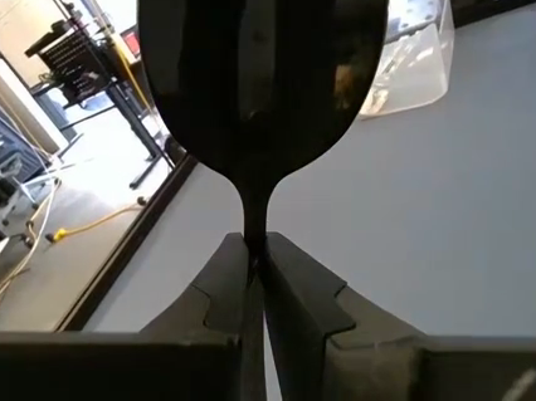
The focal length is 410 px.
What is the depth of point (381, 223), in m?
0.331
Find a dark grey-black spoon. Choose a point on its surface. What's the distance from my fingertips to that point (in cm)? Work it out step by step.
Where the fingertips would meet: at (251, 249), depth: about 11.0 cm
Dark grey-black spoon: at (261, 62), depth: about 8.3 cm
Forward = object depth - fingertip depth = 8.3 - 11.0 = -2.7 cm
Right of the fingertips: about -0.1 cm
Down from the fingertips: about -4.3 cm
Straight-line distance = sqrt(forward^2 + right^2 + down^2) = sqrt((-2.7)^2 + (-0.1)^2 + (-4.3)^2) = 5.1 cm
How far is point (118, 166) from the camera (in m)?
3.684
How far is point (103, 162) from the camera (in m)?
4.019
